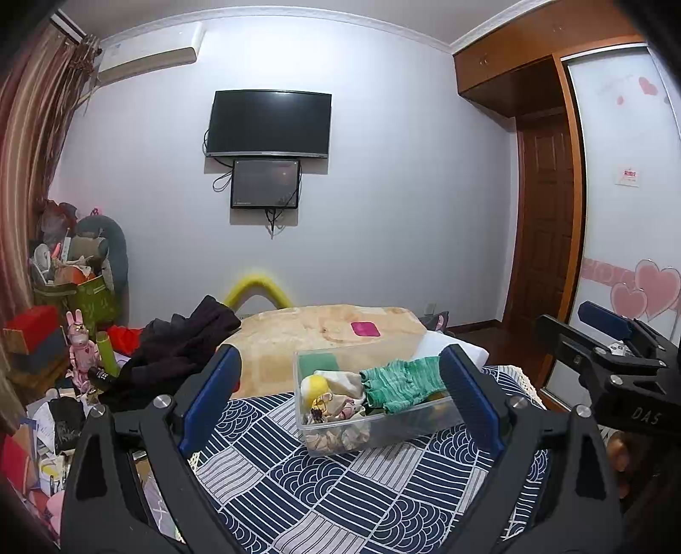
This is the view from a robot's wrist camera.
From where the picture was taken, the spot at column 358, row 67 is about 1378 mm away.
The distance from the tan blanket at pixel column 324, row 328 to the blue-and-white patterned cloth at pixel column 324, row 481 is 589 mm.
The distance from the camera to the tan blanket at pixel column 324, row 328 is 823 mm.
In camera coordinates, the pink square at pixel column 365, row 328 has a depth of 872 mm.
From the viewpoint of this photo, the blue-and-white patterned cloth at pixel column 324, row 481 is 240 mm away.
